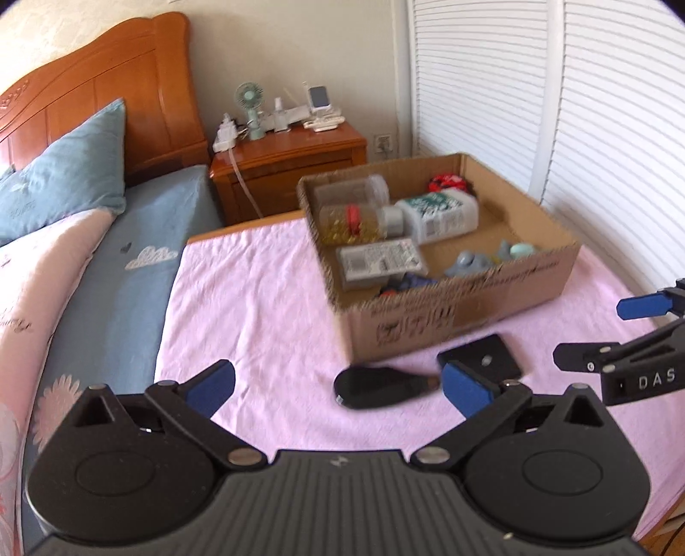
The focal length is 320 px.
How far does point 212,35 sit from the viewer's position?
32.95 inches

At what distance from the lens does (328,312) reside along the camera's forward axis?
12.92 inches

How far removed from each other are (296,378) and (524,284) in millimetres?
225

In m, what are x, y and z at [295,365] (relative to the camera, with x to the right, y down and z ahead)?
(-0.040, 0.072, 0.285)

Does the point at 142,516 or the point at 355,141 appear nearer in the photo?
the point at 142,516

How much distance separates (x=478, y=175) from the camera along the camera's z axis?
0.405 metres

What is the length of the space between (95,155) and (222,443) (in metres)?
1.054

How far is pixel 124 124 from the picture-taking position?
0.800m

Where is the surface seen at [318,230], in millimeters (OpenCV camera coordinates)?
(-23, -64, 356)

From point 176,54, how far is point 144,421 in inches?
45.50

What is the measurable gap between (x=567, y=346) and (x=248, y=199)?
93.2 centimetres

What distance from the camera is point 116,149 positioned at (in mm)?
765

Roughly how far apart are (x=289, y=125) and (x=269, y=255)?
2.843 feet

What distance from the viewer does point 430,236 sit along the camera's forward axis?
341 millimetres

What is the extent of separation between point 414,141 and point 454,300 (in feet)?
4.180

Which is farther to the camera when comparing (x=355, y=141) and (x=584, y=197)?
(x=355, y=141)

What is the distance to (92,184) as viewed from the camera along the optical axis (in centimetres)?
69.1

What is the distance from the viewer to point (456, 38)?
731 mm

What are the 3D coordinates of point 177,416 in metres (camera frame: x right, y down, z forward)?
(-0.043, 0.034, 0.072)

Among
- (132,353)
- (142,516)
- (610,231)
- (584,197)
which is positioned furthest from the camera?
(584,197)

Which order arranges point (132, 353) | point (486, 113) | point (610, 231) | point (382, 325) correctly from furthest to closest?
1. point (486, 113)
2. point (610, 231)
3. point (132, 353)
4. point (382, 325)

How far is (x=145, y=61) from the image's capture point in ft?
2.389

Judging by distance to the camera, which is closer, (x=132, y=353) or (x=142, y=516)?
(x=142, y=516)
